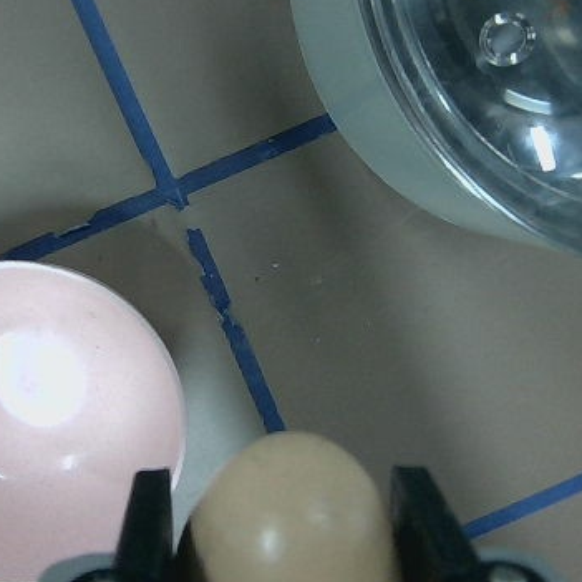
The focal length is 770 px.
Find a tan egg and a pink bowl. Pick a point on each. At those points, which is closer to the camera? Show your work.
Tan egg: at (287, 541), depth: about 13.5 cm
Pink bowl: at (10, 395), depth: about 39.0 cm
Comparison: 13.5 < 39.0
Answer: tan egg
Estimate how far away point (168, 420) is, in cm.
34.6
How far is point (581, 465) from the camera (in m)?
0.426
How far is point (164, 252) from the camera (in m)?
0.393
